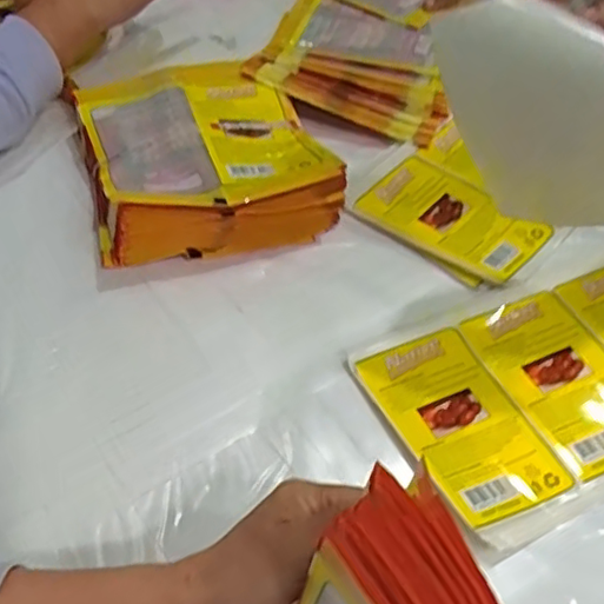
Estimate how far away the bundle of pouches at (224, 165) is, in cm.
57.6
